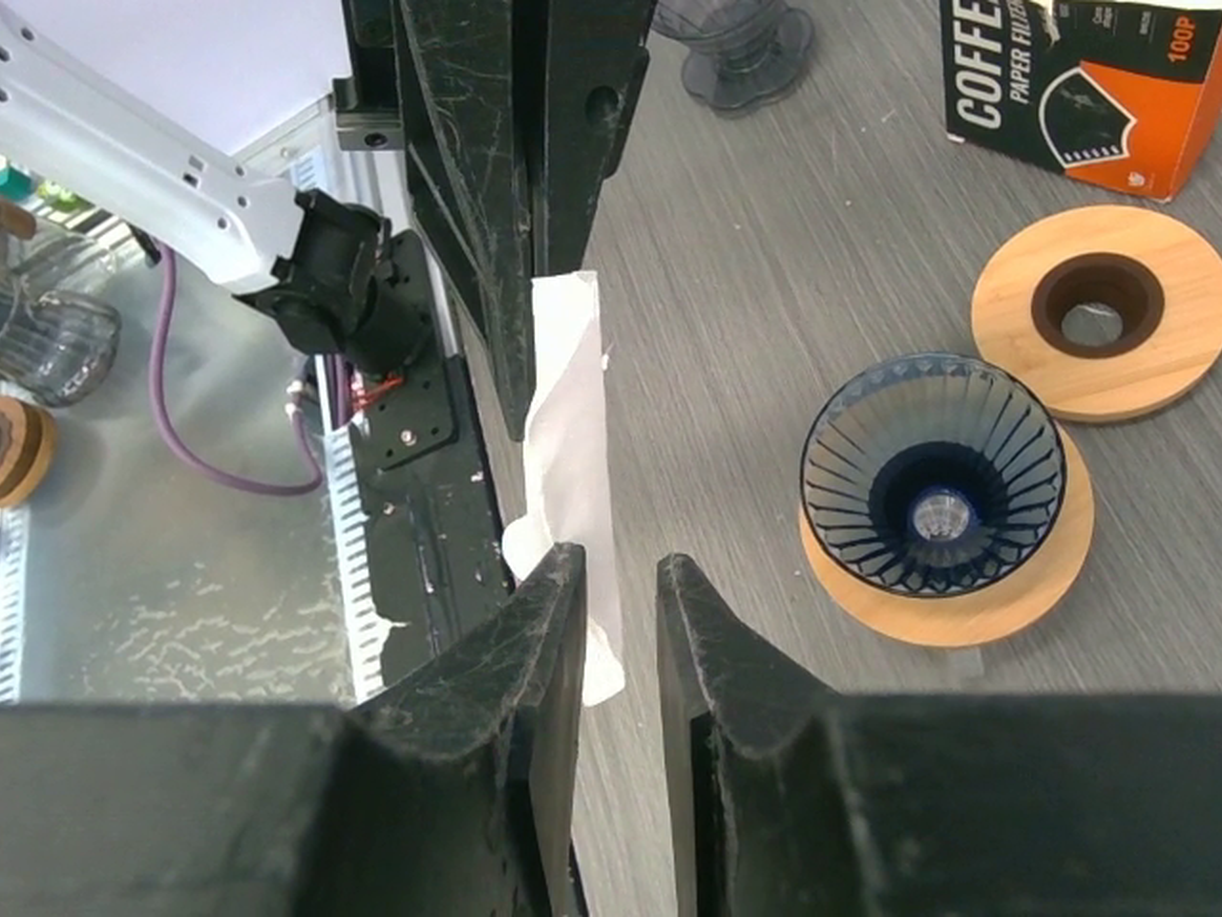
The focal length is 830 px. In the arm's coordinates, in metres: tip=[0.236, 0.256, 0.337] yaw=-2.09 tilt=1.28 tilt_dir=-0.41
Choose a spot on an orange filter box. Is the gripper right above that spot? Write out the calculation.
Orange filter box: at (1087, 81)
Spot straight below the gripper: (847, 721)
Offset right in the picture ~ 0.157 m
Offset up in the picture ~ 0.289 m
Picture right, in the arm's axes = (cos(yaw), sin(yaw)) = (cos(-2.09), sin(-2.09)) = (-0.496, -0.868)
Picture up, in the arm's axes = (-sin(yaw), cos(yaw)) = (0.868, -0.496)
Move = offset right * picture right + offset up * picture up = 0.157 * (-0.496, -0.868) + 0.289 * (0.868, -0.496) = (0.173, -0.280) m
New position = tip + move = (0.236, 0.256) + (0.173, -0.280) = (0.409, -0.024) m
Distance to move = sqrt(0.173**2 + (-0.280)**2) = 0.329 m
Lined up (within 0.02 m)? 0.329 >= 0.02, so no
